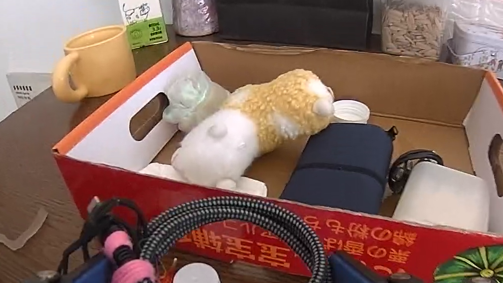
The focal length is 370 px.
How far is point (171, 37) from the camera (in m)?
0.665
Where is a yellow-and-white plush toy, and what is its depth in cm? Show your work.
Pixel: (254, 126)
Edge pixels: (229, 95), (267, 152)
Span in the image = sqrt((267 - 229)^2 + (152 - 95)^2) = 69 px
Real span ≈ 5.9 cm
Depth = focal length * real span / span in the image = 370 * 5.9 / 69 = 31.6 cm
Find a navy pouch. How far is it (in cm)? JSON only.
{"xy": [344, 167], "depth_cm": 25.2}
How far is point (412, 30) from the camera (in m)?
0.468
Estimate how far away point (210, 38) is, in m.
0.634
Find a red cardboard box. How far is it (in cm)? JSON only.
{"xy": [374, 241], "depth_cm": 17.8}
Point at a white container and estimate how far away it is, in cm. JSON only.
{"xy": [444, 197], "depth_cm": 21.0}
